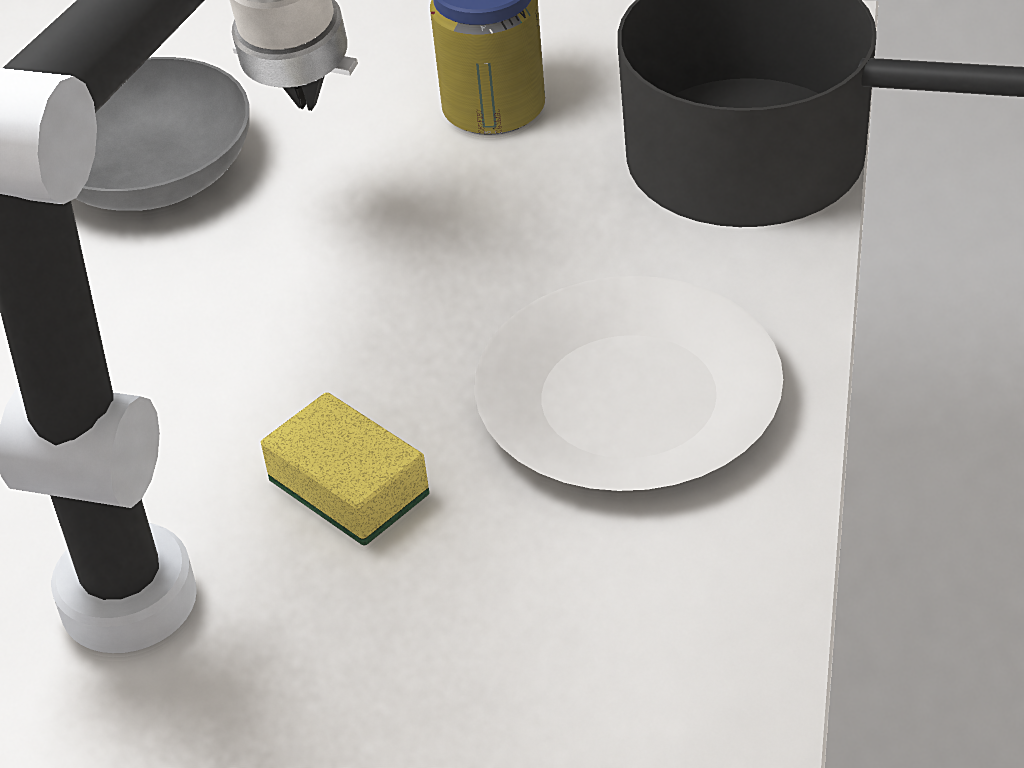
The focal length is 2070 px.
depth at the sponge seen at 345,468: 1.4 meters.
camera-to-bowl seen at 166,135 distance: 1.7 meters.
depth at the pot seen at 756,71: 1.7 meters.
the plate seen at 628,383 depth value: 1.5 meters.
